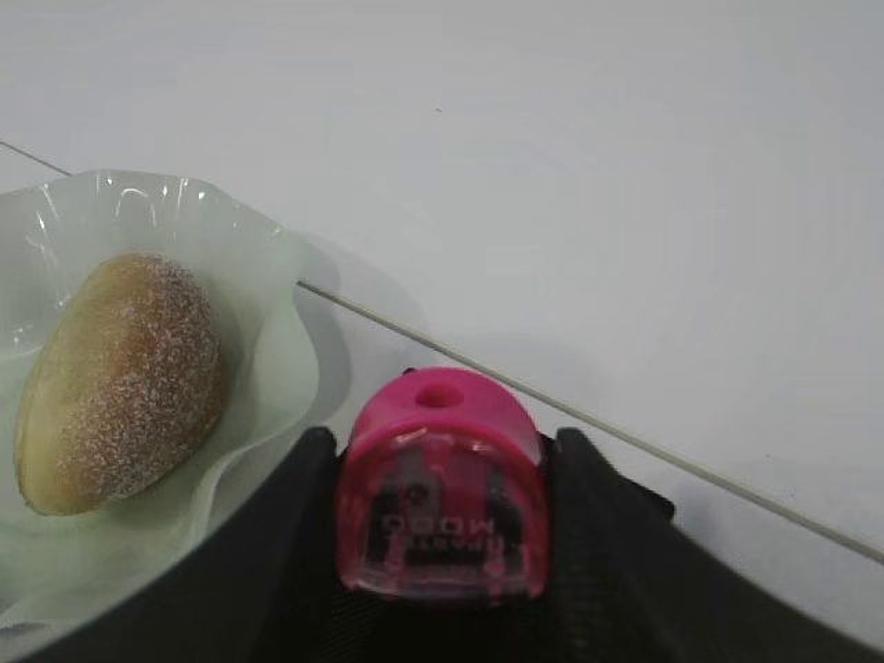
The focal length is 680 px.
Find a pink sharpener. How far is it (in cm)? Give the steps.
Position in the image: (439, 500)
Edges: (337, 486), (544, 486)
Apparent size = 544 − 337 = 207 px
True size ≈ 3.3 cm
Distance = focal length × true size ÷ apparent size = 680 × 3.3 ÷ 207 = 10.8 cm
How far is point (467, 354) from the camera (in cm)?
31.2
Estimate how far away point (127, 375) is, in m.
0.239
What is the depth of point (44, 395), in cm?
23.6
